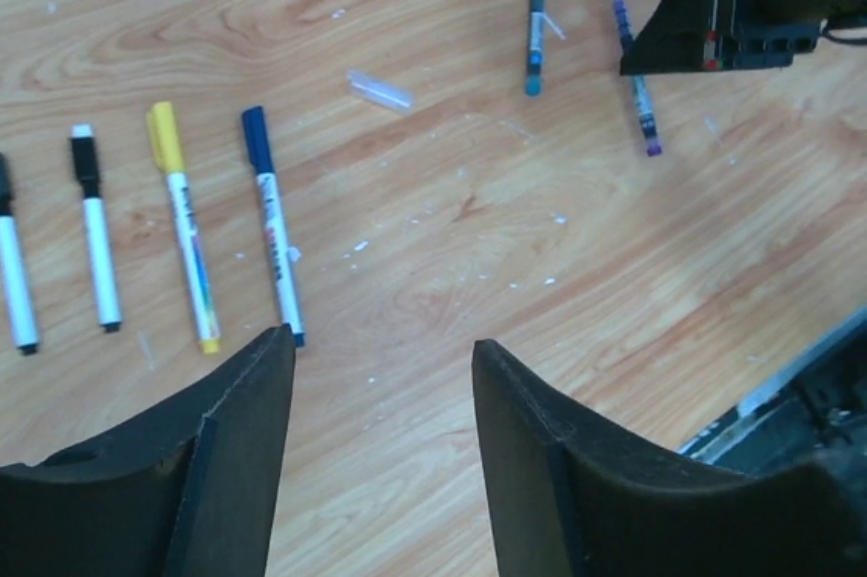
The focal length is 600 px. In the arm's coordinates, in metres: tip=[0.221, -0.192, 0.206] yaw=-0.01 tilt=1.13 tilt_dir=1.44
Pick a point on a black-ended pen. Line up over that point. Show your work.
Black-ended pen: pixel (5, 257)
Going straight down, the gripper lands at: (292, 382)
Offset right in the picture: about -0.149 m
Offset up in the picture: about 0.054 m
Picture right, in the arm's axes = (cos(yaw), sin(yaw)) = (cos(-0.01), sin(-0.01)) = (1.000, -0.010)
Picture up, in the arm's axes = (-sin(yaw), cos(yaw)) = (0.010, 1.000)
Move = offset right * picture right + offset up * picture up = -0.149 * (1.000, -0.010) + 0.054 * (0.010, 1.000) = (-0.148, 0.055) m
New position = tip + move = (0.221, -0.192) + (-0.148, 0.055) = (0.073, -0.137) m
Distance to move = sqrt((-0.148)^2 + 0.055^2) = 0.158 m
Lined up already (within 0.02 m)? 0.158 >= 0.02, so no
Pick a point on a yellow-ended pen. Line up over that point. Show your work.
Yellow-ended pen: pixel (182, 226)
Going straight down, the gripper lands at: (292, 382)
Offset right in the picture: about -0.066 m
Offset up in the picture: about 0.078 m
Picture right, in the arm's axes = (cos(yaw), sin(yaw)) = (cos(-0.01), sin(-0.01)) = (1.000, -0.010)
Picture up, in the arm's axes = (-sin(yaw), cos(yaw)) = (0.010, 1.000)
Move = offset right * picture right + offset up * picture up = -0.066 * (1.000, -0.010) + 0.078 * (0.010, 1.000) = (-0.065, 0.079) m
New position = tip + move = (0.221, -0.192) + (-0.065, 0.079) = (0.156, -0.113) m
Distance to move = sqrt((-0.065)^2 + 0.079^2) = 0.102 m
Lined up already (within 0.02 m)? 0.102 >= 0.02, so no
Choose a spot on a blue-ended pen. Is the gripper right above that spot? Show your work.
Blue-ended pen: pixel (271, 226)
Going straight down, the gripper lands at: (292, 382)
Offset right in the picture: about -0.019 m
Offset up in the picture: about 0.084 m
Picture right, in the arm's axes = (cos(yaw), sin(yaw)) = (cos(-0.01), sin(-0.01)) = (1.000, -0.010)
Picture up, in the arm's axes = (-sin(yaw), cos(yaw)) = (0.010, 1.000)
Move = offset right * picture right + offset up * picture up = -0.019 * (1.000, -0.010) + 0.084 * (0.010, 1.000) = (-0.018, 0.084) m
New position = tip + move = (0.221, -0.192) + (-0.018, 0.084) = (0.203, -0.108) m
Distance to move = sqrt((-0.018)^2 + 0.084^2) = 0.086 m
Lined up (within 0.02 m)? 0.086 >= 0.02, so no
